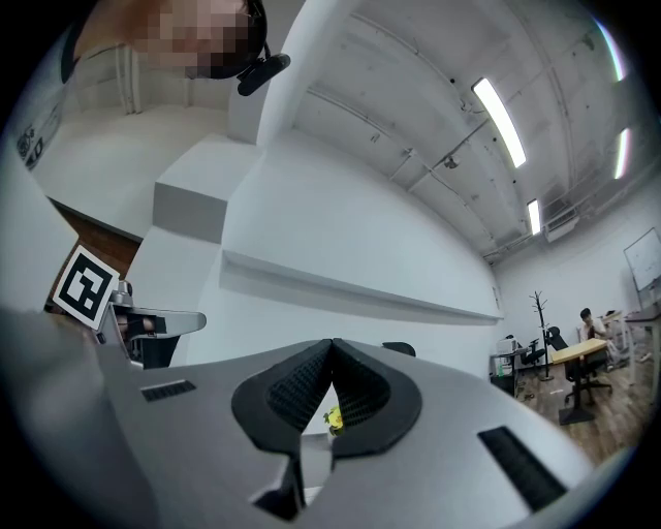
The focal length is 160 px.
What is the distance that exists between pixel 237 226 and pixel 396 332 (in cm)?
131.2

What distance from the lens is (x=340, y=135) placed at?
58.34 inches

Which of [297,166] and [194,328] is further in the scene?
[297,166]

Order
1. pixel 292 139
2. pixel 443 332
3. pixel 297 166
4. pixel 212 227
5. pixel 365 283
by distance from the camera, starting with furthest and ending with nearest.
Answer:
pixel 443 332
pixel 292 139
pixel 297 166
pixel 365 283
pixel 212 227

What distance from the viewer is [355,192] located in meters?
1.341

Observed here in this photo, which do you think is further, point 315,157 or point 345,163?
point 345,163

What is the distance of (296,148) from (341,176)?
497 millimetres

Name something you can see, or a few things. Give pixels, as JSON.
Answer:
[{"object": "yellow flower", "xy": [333, 417]}]

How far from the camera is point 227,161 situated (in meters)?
0.645

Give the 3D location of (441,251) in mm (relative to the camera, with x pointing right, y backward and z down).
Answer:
(1408, -1768, -139)

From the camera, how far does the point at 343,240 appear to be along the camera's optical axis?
3.368 feet

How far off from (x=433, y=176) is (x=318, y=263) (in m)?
2.012

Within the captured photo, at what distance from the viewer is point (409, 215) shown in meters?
1.690

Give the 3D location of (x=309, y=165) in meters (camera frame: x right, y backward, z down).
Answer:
(-0.196, -1.204, -0.828)

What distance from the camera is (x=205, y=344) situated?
572 millimetres

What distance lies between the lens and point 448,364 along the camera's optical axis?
130.3 cm

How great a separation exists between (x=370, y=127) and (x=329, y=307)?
6.060ft

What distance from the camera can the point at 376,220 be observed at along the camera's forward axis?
51.36 inches
